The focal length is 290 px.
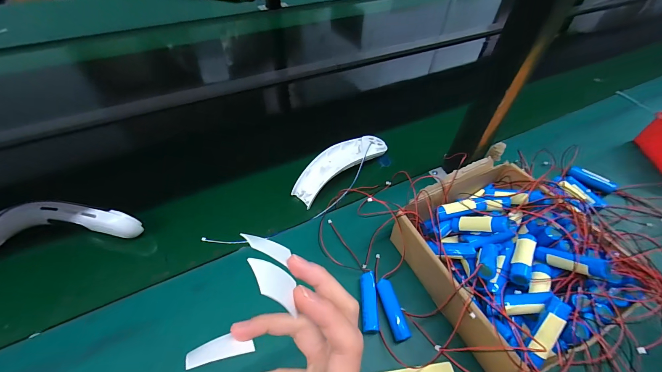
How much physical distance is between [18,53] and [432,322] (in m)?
1.737

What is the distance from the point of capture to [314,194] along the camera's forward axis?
0.455m

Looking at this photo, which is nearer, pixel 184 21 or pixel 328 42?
pixel 184 21

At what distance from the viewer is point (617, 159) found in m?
0.554

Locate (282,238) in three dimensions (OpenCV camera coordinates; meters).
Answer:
(-0.065, 0.070, 0.388)

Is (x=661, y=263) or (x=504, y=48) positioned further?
(x=661, y=263)

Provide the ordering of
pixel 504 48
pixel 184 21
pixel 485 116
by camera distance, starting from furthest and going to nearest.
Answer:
pixel 184 21 → pixel 485 116 → pixel 504 48

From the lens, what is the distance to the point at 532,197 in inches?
15.46

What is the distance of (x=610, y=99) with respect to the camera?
2.269ft

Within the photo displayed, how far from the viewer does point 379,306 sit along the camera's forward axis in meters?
0.351

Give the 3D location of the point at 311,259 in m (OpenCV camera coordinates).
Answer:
(-0.025, 0.096, 0.382)

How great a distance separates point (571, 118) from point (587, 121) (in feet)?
0.104

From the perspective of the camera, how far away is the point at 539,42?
32.7 centimetres

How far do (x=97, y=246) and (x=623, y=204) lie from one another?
2.658 feet

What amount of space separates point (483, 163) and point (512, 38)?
0.156 metres

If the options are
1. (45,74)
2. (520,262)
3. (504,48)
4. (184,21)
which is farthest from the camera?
(45,74)

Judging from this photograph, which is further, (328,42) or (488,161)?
(328,42)

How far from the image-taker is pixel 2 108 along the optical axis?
1283 millimetres

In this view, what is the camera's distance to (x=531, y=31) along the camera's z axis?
1.054ft

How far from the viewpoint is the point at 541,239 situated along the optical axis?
36.1 cm

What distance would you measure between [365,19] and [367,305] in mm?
1894

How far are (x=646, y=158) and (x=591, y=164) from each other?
130mm

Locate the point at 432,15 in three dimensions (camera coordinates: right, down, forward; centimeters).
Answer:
(64.0, -107.7, 184.4)
